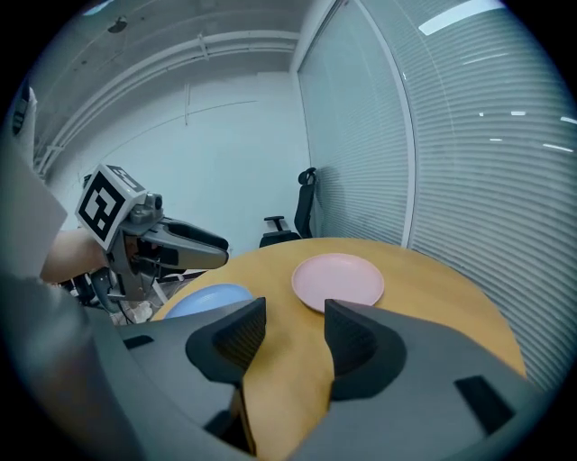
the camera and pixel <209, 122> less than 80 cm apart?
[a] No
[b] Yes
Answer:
[a] No
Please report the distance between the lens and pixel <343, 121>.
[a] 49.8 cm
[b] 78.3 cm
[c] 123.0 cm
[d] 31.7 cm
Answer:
[b] 78.3 cm
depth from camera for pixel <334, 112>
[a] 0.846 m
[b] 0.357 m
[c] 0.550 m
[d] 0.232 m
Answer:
[a] 0.846 m
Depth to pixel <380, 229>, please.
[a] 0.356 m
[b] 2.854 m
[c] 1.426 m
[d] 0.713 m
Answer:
[d] 0.713 m
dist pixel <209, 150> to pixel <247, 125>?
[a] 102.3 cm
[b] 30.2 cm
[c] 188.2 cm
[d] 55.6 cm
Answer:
[d] 55.6 cm
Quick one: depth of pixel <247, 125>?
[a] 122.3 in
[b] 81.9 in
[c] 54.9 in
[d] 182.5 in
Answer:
[c] 54.9 in
